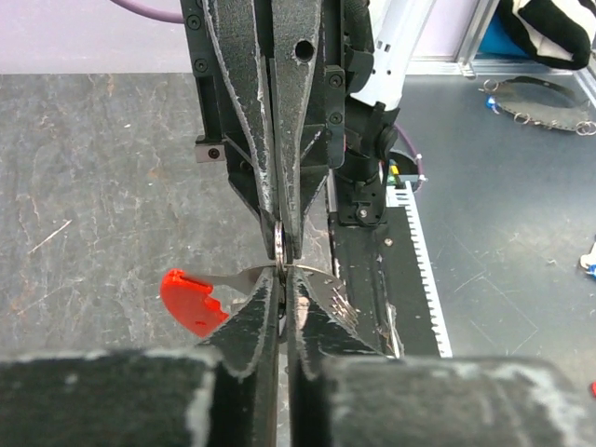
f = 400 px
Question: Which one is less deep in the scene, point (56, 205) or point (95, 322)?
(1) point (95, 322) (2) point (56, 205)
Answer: 1

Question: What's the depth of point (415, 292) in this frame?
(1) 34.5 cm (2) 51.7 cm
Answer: 2

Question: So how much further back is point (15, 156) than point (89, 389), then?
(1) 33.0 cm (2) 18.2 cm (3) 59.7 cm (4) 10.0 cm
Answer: 3

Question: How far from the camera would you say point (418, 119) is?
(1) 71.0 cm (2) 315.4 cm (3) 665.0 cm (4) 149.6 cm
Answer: 1

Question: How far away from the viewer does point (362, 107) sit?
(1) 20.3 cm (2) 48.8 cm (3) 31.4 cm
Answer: 2

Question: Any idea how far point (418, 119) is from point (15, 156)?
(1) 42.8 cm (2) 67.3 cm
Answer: 2

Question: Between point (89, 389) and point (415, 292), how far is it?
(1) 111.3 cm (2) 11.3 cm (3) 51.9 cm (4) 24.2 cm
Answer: 3

